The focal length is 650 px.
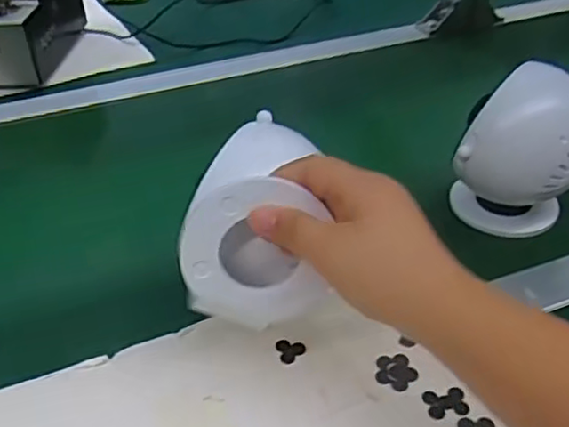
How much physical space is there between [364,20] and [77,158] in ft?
1.831

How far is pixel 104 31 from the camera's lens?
2.851 feet

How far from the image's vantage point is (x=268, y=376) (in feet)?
1.336

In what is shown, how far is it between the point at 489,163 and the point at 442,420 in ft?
0.647

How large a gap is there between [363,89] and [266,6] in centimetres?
19.3

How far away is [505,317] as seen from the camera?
29.5cm

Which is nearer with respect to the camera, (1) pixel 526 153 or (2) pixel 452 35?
(1) pixel 526 153

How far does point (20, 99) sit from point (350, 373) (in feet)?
1.736

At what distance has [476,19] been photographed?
86.5cm

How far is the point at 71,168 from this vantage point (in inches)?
45.84

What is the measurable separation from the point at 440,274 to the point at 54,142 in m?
0.986

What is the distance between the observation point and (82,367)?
0.404 m

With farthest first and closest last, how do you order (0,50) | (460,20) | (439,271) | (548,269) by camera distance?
(460,20)
(0,50)
(548,269)
(439,271)

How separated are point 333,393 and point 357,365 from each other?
27mm

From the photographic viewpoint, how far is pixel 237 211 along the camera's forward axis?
340mm

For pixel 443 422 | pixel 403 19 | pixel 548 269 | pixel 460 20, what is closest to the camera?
pixel 443 422

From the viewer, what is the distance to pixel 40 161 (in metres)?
1.159

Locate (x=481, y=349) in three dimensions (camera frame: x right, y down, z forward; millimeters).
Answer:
(90, 62, 298)

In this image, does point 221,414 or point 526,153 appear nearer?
point 221,414

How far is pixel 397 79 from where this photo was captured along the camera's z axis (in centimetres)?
96.8

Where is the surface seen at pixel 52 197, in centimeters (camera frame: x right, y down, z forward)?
(-42.3, -2.8, 117.1)

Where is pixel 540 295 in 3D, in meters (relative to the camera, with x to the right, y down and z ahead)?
(0.225, 0.072, 0.574)

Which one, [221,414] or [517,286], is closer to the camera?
[221,414]
